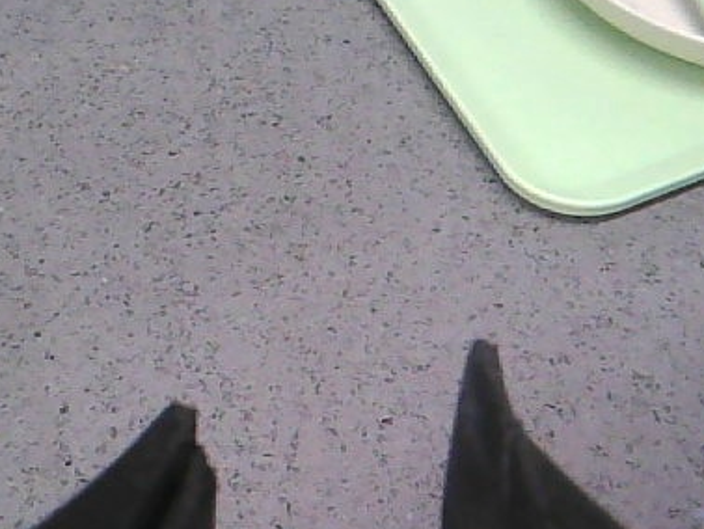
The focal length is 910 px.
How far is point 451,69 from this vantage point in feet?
1.300

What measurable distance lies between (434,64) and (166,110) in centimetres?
11.6

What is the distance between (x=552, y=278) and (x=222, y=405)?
0.127m

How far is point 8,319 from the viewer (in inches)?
12.99

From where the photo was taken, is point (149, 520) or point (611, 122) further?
point (611, 122)

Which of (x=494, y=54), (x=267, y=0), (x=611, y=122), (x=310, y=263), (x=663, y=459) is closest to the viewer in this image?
(x=663, y=459)

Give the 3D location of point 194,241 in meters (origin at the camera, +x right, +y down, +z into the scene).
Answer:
(-0.060, -0.009, 0.349)

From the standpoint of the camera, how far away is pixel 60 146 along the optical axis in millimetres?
379

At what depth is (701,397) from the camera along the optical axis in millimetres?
307

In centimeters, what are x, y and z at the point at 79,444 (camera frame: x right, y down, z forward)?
(-9.0, 5.9, 30.1)

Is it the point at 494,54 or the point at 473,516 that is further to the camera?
the point at 494,54

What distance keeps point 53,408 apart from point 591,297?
192mm

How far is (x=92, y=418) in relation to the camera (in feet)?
1.007

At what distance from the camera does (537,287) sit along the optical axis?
333 millimetres

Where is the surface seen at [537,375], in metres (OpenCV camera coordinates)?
(0.063, 0.038, 0.312)

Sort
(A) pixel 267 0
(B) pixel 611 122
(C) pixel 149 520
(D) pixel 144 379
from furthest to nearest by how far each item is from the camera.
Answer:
(A) pixel 267 0 → (B) pixel 611 122 → (D) pixel 144 379 → (C) pixel 149 520

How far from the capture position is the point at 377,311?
1.079 ft

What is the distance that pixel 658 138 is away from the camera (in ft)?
1.217

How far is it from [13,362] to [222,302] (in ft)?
0.246

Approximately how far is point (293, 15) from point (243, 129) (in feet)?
0.242

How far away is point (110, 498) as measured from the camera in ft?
0.303

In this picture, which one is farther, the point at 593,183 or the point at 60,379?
the point at 593,183

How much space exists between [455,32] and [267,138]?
0.332ft
